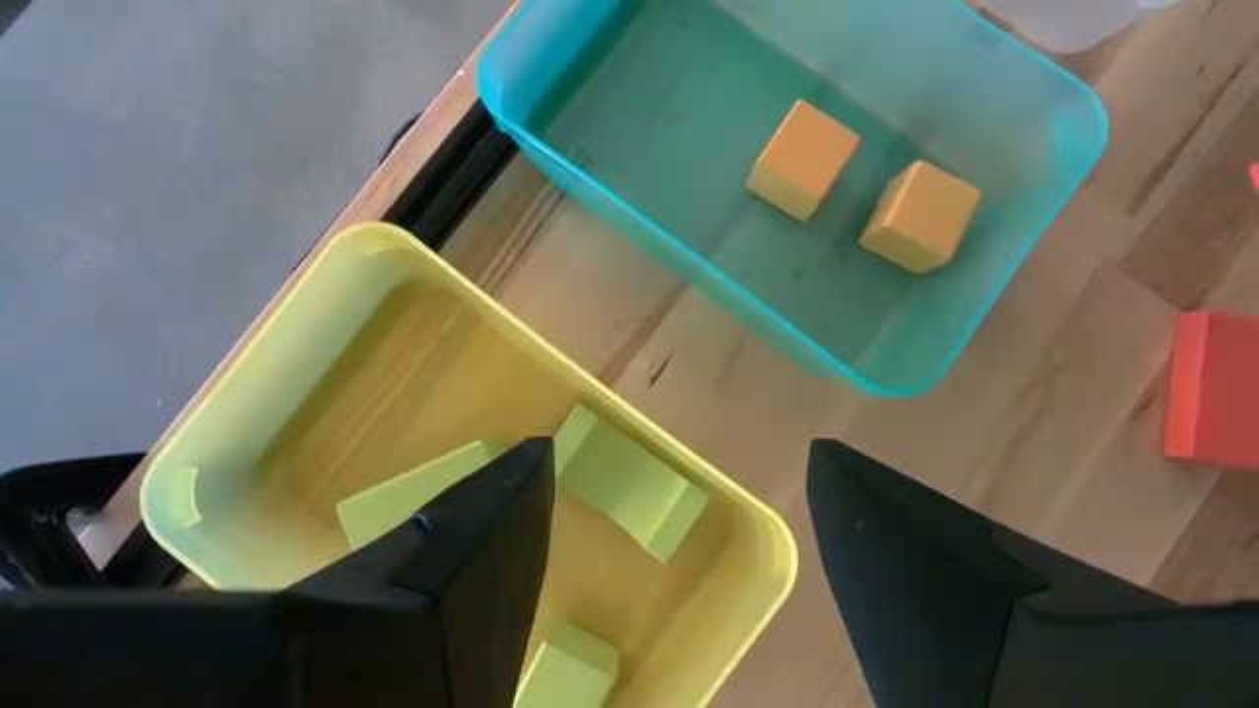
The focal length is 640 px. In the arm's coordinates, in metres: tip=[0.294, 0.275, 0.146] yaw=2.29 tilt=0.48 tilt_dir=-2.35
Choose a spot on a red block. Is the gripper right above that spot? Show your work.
Red block: pixel (1212, 402)
Going straight down, the gripper lands at: (678, 457)
Gap right in the image ≈ 0.212 m
Gap up in the image ≈ 0.019 m
Image right, in the arm's axes = (cos(yaw), sin(yaw)) = (cos(2.29), sin(2.29)) = (-0.659, 0.752)
Image up, in the arm's axes = (-sin(yaw), cos(yaw)) = (-0.752, -0.659)
Move = gap right × image right + gap up × image up = 0.212 × (-0.659, 0.752) + 0.019 × (-0.752, -0.659) = (-0.154, 0.147) m
Goal = tip + move = (0.294, 0.275) + (-0.154, 0.147) = (0.140, 0.422) m
Length of the move = √((-0.154)² + 0.147²) = 0.213 m
Lined up (within 0.02 m)? 0.213 ≥ 0.02, so no
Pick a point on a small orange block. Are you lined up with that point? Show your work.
Small orange block: pixel (801, 160)
Going straight down, the gripper lands at: (678, 457)
Gap right in the image ≈ 0.049 m
Gap up in the image ≈ 0.112 m
Image right, in the arm's axes = (cos(yaw), sin(yaw)) = (cos(2.29), sin(2.29)) = (-0.659, 0.752)
Image up, in the arm's axes = (-sin(yaw), cos(yaw)) = (-0.752, -0.659)
Move = gap right × image right + gap up × image up = 0.049 × (-0.659, 0.752) + 0.112 × (-0.752, -0.659) = (-0.117, -0.037) m
Goal = tip + move = (0.294, 0.275) + (-0.117, -0.037) = (0.177, 0.238) m
Length of the move = √((-0.117)² + (-0.037)²) = 0.123 m
Lined up (within 0.02 m)? 0.123 ≥ 0.02, so no
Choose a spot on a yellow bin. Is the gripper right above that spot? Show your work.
Yellow bin: pixel (390, 370)
Going straight down, the gripper lands at: (678, 457)
Gap right in the image ≈ -0.119 m
Gap up in the image ≈ 0.034 m
Image right, in the arm's axes = (cos(yaw), sin(yaw)) = (cos(2.29), sin(2.29)) = (-0.659, 0.752)
Image up, in the arm's axes = (-sin(yaw), cos(yaw)) = (-0.752, -0.659)
Move = gap right × image right + gap up × image up = -0.119 × (-0.659, 0.752) + 0.034 × (-0.752, -0.659) = (0.053, -0.112) m
Goal = tip + move = (0.294, 0.275) + (0.053, -0.112) = (0.347, 0.163) m
Length of the move = √(0.053² + (-0.112)²) = 0.124 m
Lined up (within 0.02 m)? 0.124 ≥ 0.02, so no
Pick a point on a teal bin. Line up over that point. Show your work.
Teal bin: pixel (640, 89)
Going straight down, the gripper lands at: (678, 457)
Gap right in the image ≈ -0.015 m
Gap up in the image ≈ 0.156 m
Image right, in the arm's axes = (cos(yaw), sin(yaw)) = (cos(2.29), sin(2.29)) = (-0.659, 0.752)
Image up, in the arm's axes = (-sin(yaw), cos(yaw)) = (-0.752, -0.659)
Move = gap right × image right + gap up × image up = -0.015 × (-0.659, 0.752) + 0.156 × (-0.752, -0.659) = (-0.107, -0.114) m
Goal = tip + move = (0.294, 0.275) + (-0.107, -0.114) = (0.187, 0.161) m
Length of the move = √((-0.107)² + (-0.114)²) = 0.156 m
Lined up before moving (within 0.02 m)? 0.156 ≥ 0.02, so no
